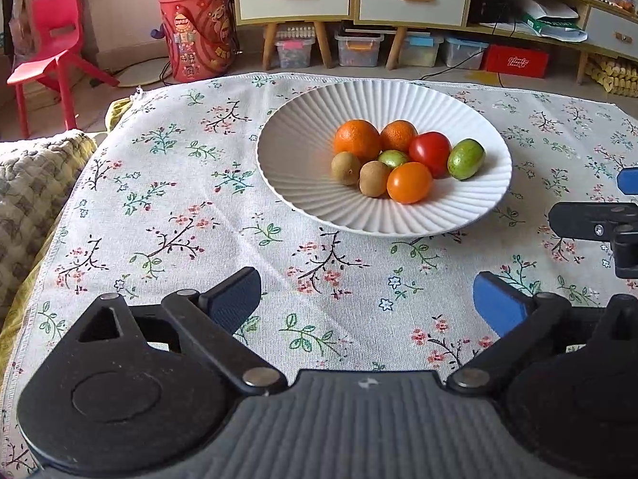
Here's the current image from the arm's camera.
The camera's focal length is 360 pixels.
Question: Would a gripper nudging the red bin at (x=198, y=31) straight to the image's closest side edge push it right or left?
Answer: left

Question: Is a small leftward camera yaw a good way to centre the red tomato at (x=430, y=151)?
Answer: no

